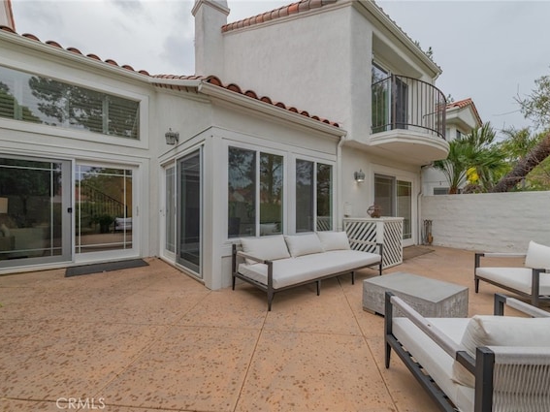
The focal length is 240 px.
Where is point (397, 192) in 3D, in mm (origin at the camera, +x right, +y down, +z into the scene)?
(4090, -451, 8182)

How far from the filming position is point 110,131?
597 cm

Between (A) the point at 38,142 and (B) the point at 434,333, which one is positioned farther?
(A) the point at 38,142

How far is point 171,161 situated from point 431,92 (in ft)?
25.4

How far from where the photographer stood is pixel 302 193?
212 inches

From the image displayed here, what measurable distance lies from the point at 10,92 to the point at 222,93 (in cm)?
468

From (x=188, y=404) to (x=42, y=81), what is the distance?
6.91 m

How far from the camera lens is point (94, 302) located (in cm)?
350

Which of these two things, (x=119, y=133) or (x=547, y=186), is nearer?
(x=119, y=133)

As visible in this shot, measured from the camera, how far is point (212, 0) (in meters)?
7.09

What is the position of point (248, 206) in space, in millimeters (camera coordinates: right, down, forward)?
(-486, 20, 4505)

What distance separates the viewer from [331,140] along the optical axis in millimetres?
5896

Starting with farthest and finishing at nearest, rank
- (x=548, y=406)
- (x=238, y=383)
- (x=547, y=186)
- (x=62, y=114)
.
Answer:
1. (x=547, y=186)
2. (x=62, y=114)
3. (x=238, y=383)
4. (x=548, y=406)

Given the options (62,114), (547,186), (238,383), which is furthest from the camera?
(547,186)

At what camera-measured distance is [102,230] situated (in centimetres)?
582

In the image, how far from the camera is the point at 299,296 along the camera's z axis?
3875mm

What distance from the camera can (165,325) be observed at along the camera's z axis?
114 inches

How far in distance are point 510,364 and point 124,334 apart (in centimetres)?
323

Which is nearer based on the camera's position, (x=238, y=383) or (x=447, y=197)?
(x=238, y=383)

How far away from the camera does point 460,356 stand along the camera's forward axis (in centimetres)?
132

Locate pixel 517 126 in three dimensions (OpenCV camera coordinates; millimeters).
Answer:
(8467, -2774, 8563)

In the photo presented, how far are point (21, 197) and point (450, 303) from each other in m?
7.54

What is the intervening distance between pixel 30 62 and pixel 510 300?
28.0 feet
